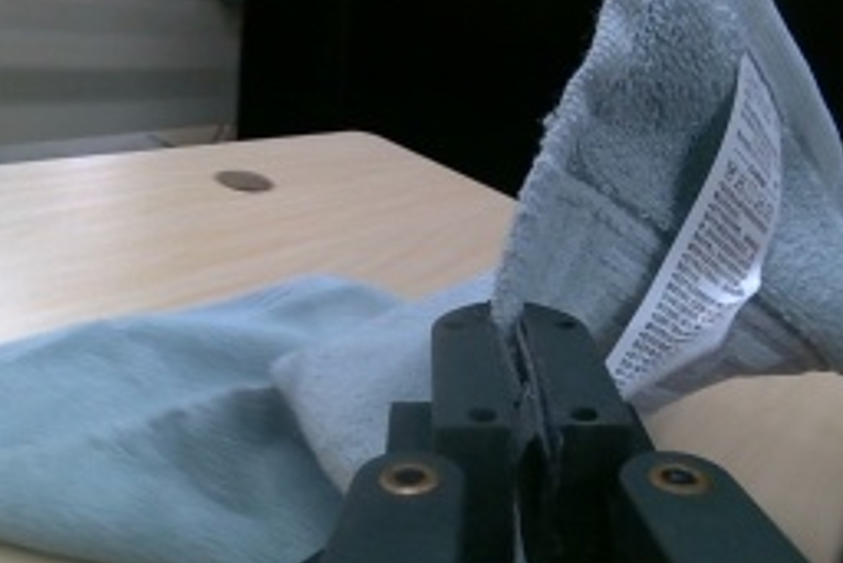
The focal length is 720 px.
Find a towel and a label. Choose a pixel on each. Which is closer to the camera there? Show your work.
Towel: at (97, 419), depth ~ 33.2 cm
Label: at (706, 235), depth ~ 14.3 cm
Compare the depths: 14.3 < 33.2
Closer to the camera: label
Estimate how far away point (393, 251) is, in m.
0.579
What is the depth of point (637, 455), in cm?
7.6
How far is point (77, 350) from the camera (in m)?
0.369
